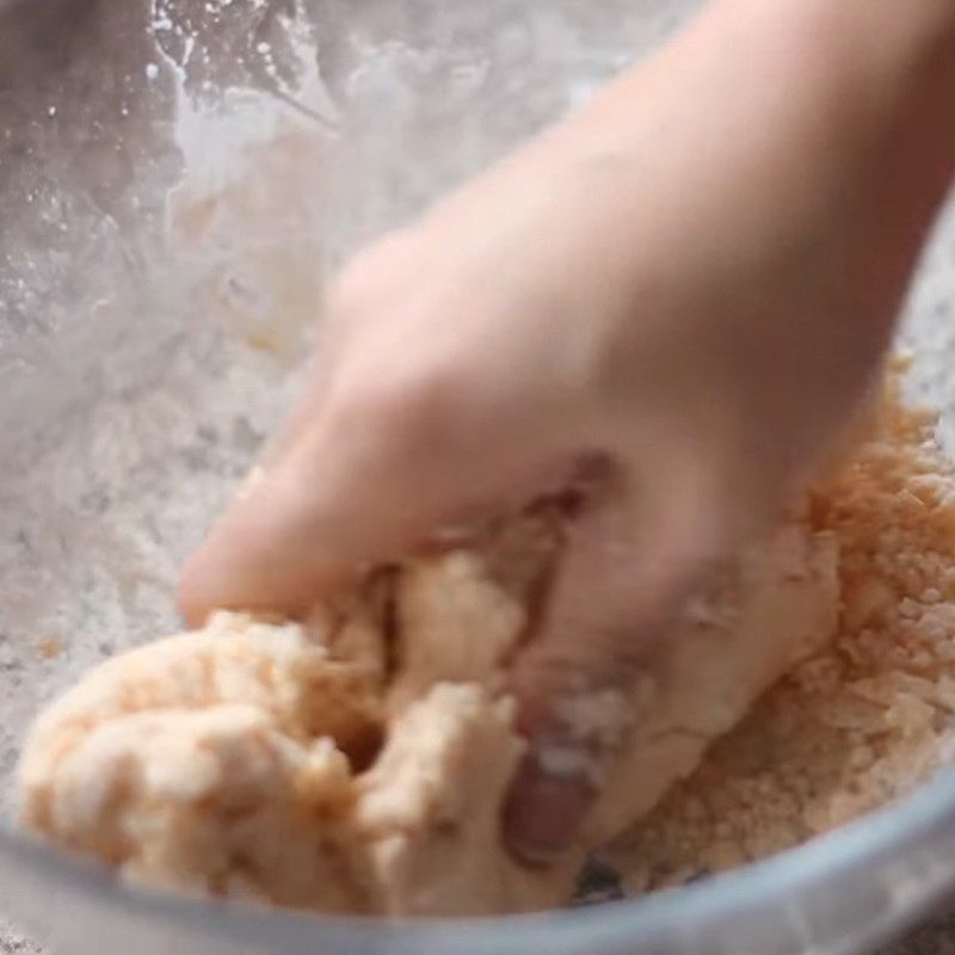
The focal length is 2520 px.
How big is the moist dough clump at 389,734 along its longest side? In inches, please. A rough figure will do.
6 inches
How far into the scene is the moist dough clump at 389,734, counting from the camera? In inches, please. A rough figure will do.
18 inches
